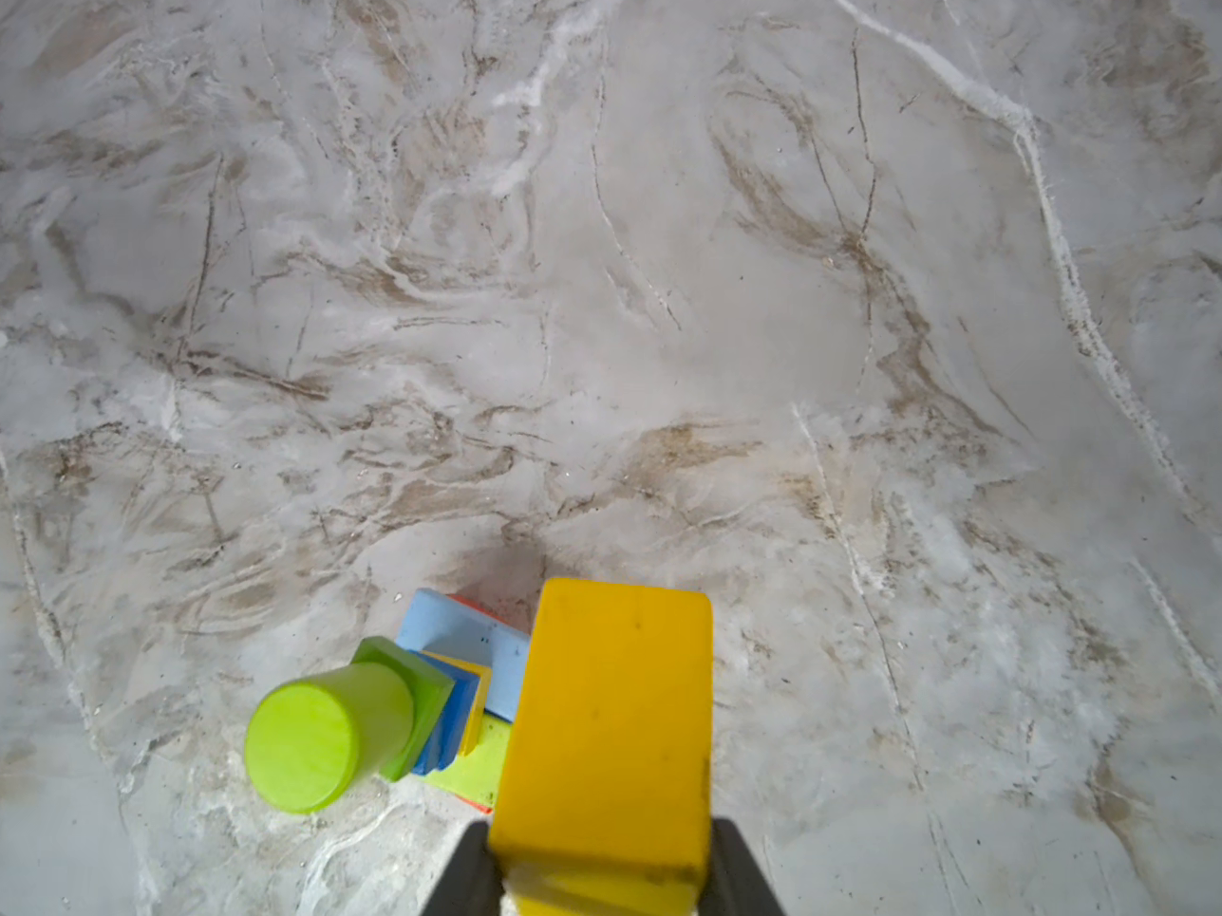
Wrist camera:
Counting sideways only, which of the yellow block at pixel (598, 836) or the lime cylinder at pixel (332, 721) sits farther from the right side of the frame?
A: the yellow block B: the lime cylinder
B
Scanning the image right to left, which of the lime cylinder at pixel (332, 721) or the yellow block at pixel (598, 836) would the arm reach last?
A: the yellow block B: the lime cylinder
B
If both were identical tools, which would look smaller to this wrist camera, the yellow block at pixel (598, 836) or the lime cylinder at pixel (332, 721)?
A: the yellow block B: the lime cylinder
B
